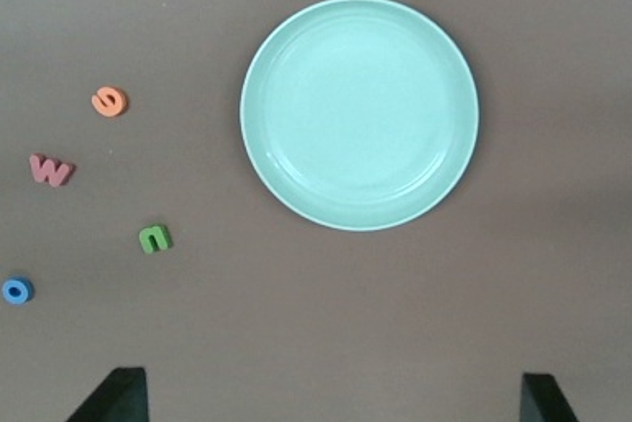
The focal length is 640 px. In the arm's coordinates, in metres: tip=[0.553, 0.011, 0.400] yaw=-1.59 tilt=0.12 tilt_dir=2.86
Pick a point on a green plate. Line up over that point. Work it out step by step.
Green plate: at (358, 114)
Spot straight below the gripper: (377, 121)
Gap right in the image ≈ -0.016 m
Gap up in the image ≈ 0.006 m
Image right, in the arm's axes = (cos(yaw), sin(yaw)) = (cos(-1.59), sin(-1.59)) = (-0.019, -1.000)
Image up, in the arm's axes = (-sin(yaw), cos(yaw)) = (1.000, -0.019)
Move = gap right × image right + gap up × image up = -0.016 × (-0.019, -1.000) + 0.006 × (1.000, -0.019) = (0.006, 0.016) m
New position = tip + move = (0.553, 0.011) + (0.006, 0.016) = (0.559, 0.027) m
Length of the move = √(0.006² + 0.016²) = 0.017 m
Already lined up (within 0.02 m)? 0.017 < 0.02, so yes
